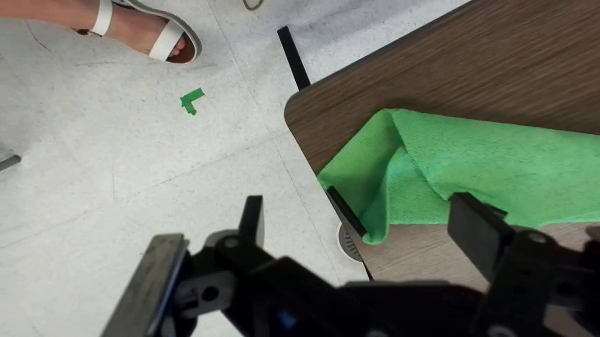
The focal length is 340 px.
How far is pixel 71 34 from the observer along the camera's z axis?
962 millimetres

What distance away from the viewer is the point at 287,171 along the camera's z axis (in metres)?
1.114

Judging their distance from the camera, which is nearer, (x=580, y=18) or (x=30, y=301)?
(x=580, y=18)

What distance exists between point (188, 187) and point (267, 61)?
500 millimetres

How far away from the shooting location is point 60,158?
3.657 feet

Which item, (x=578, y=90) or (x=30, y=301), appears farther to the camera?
(x=30, y=301)

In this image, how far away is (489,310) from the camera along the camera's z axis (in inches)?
2.94

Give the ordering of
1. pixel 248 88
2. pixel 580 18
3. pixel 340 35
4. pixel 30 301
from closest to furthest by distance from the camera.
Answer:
pixel 580 18 → pixel 340 35 → pixel 248 88 → pixel 30 301

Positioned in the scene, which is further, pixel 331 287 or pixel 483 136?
pixel 483 136

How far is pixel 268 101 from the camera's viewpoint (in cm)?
102.3

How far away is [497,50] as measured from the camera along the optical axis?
0.262m

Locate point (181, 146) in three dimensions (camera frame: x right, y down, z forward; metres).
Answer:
(-0.378, -0.072, 1.098)

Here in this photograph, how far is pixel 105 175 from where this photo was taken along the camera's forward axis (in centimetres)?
113.9

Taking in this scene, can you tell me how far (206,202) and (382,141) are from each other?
988 mm

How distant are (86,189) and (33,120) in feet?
0.849

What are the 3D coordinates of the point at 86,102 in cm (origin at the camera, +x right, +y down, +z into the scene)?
(-64.5, -20.1, 104.1)

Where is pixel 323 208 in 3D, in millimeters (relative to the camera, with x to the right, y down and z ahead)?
(80, 131, 1158)

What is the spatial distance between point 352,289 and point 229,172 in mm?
1068

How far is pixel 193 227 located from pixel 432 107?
1.083 metres

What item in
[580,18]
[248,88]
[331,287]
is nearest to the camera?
[331,287]

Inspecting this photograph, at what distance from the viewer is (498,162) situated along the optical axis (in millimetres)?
261

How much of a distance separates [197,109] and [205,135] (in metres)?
0.084

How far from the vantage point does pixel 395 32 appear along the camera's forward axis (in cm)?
87.9
